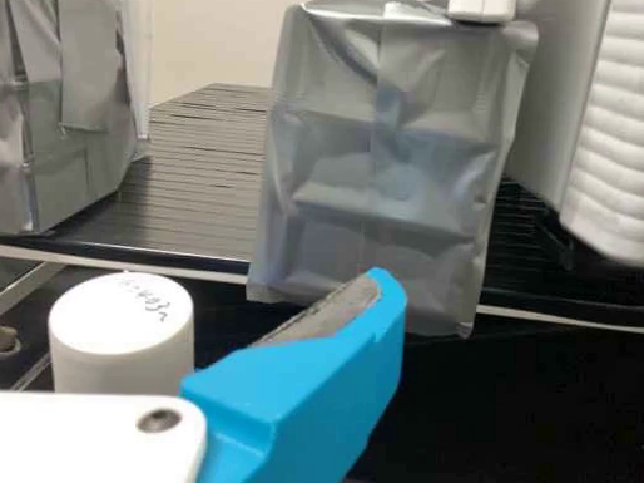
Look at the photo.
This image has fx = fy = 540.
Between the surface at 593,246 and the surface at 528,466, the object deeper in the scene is the surface at 528,466.
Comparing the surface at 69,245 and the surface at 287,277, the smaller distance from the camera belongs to the surface at 287,277.
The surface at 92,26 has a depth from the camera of 28.9 cm.
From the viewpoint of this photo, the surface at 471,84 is 18.2 cm away.
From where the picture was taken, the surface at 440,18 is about 17.7 cm away.
